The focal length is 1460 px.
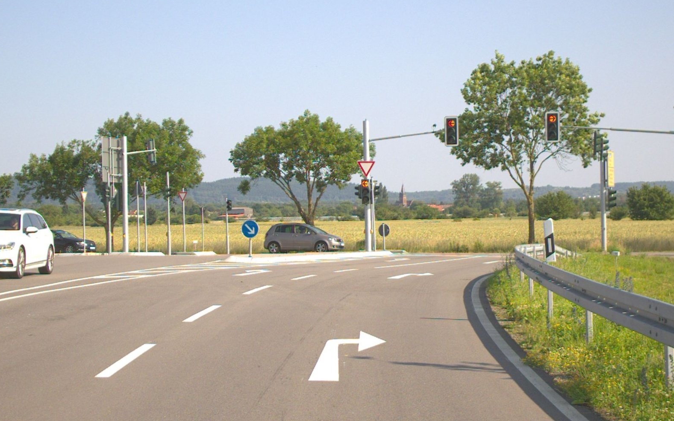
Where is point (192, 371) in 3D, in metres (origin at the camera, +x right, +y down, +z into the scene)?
(-1.29, 1.43, 13.04)

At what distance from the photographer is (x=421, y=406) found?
1093cm

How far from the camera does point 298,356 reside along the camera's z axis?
14.5 meters

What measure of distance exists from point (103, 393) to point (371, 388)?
7.04ft

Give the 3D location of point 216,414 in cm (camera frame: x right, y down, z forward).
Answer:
(-86, 144, 1039)

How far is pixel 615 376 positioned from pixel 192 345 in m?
5.20

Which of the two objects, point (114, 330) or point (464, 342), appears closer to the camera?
point (464, 342)

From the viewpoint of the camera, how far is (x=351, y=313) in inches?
794

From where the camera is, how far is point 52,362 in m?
13.8

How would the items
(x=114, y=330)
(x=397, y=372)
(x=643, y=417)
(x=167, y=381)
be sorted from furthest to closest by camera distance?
(x=114, y=330)
(x=397, y=372)
(x=167, y=381)
(x=643, y=417)

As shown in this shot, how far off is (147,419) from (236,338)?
6052mm

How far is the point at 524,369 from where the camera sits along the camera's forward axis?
13531 mm

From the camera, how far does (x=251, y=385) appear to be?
12.1 meters

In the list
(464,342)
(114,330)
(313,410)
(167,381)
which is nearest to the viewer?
(313,410)

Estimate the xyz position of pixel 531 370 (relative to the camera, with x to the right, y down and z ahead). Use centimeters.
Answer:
(179, 146, 1346)

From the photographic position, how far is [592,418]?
1043 centimetres

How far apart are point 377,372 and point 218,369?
1438mm

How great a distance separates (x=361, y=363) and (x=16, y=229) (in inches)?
718

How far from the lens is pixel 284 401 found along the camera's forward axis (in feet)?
36.5

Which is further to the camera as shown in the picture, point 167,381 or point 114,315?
point 114,315

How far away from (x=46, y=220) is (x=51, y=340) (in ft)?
53.3

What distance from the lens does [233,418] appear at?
33.6 feet

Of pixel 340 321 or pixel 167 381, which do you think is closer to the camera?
pixel 167 381
